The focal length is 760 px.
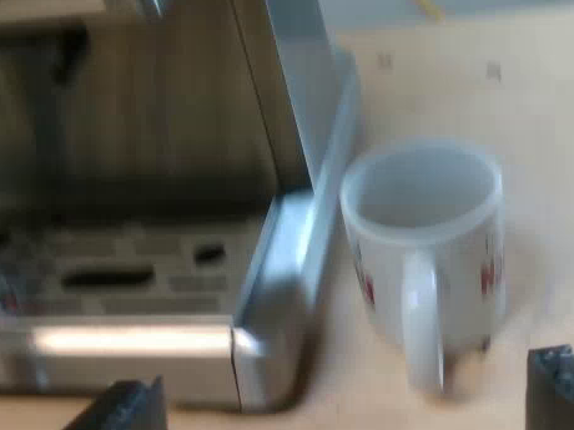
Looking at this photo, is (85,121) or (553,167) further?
(553,167)

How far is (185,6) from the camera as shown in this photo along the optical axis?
40.9cm

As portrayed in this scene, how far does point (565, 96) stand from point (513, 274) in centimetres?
19.5

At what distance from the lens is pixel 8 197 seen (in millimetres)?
522

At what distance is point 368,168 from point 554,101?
23.5 centimetres

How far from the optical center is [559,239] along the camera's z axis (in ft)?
1.50

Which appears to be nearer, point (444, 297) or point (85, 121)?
point (444, 297)

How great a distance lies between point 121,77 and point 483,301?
23.6 cm

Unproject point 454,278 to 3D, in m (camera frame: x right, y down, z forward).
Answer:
(0.082, 0.031, 0.368)

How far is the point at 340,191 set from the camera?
499 mm

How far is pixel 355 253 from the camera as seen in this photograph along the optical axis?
1.281ft

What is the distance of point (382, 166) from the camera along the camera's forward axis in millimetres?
412

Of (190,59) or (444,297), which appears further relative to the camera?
(190,59)

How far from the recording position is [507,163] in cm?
52.7

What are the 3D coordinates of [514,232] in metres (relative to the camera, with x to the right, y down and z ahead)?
(0.143, 0.011, 0.472)

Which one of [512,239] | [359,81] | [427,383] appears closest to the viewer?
[427,383]

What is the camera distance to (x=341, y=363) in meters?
0.42

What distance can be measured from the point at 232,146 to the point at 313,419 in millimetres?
167

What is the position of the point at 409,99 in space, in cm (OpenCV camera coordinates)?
(9.9, -9.4, 61.7)

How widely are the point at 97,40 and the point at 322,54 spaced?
0.489 feet

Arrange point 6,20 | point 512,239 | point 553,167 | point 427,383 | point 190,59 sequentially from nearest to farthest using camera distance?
point 6,20
point 427,383
point 190,59
point 512,239
point 553,167

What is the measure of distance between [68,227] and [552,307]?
0.965 feet

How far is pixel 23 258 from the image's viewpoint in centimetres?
46.8
